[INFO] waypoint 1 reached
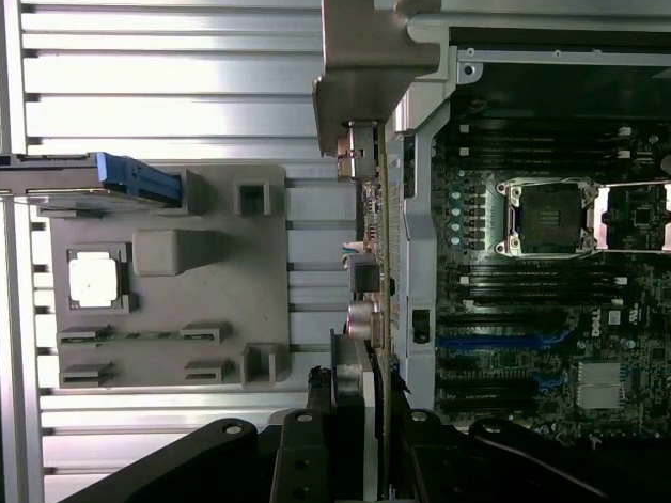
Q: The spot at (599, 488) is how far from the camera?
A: approximately 76 millimeters
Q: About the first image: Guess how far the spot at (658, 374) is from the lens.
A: approximately 400 millimeters
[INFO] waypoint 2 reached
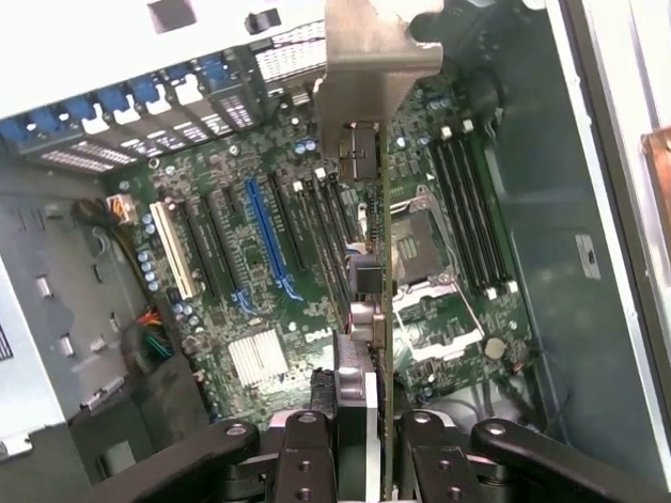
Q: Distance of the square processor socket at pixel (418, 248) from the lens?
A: approximately 379 millimeters
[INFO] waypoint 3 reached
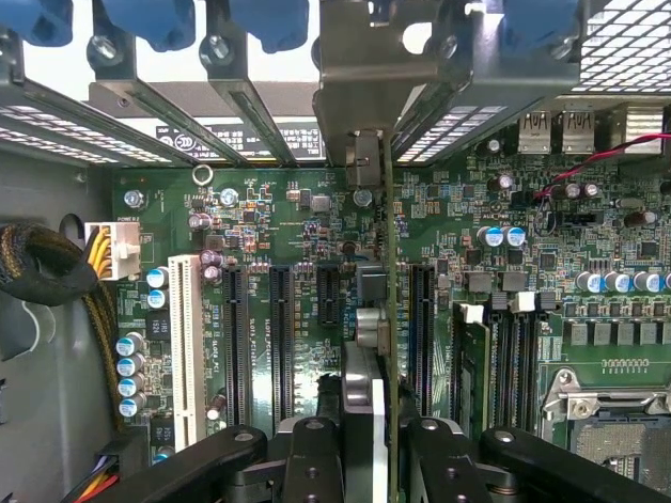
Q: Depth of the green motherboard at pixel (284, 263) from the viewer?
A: approximately 186 millimeters
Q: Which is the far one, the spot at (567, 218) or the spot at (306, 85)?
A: the spot at (567, 218)
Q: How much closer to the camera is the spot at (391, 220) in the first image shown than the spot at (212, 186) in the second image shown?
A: 78 millimeters
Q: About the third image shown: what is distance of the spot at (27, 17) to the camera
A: approximately 66 millimeters
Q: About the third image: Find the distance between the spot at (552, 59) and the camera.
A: approximately 75 millimeters
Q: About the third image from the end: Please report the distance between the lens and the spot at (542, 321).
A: approximately 393 millimeters
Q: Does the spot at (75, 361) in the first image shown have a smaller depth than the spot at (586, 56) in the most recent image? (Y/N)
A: N
